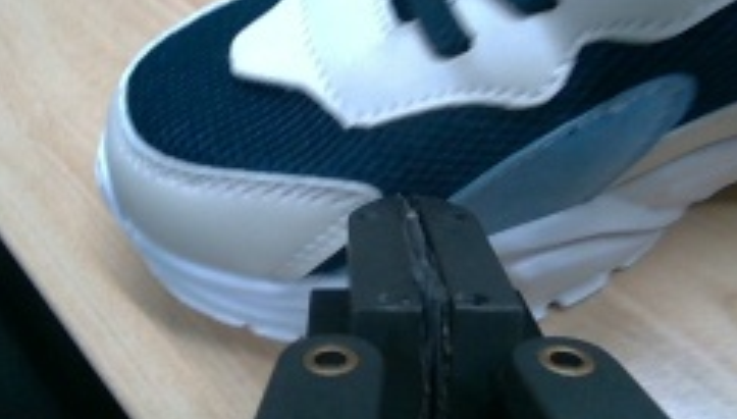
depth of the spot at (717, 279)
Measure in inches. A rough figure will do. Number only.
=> 5
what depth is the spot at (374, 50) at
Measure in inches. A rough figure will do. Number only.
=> 4
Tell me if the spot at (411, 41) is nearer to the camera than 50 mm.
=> no
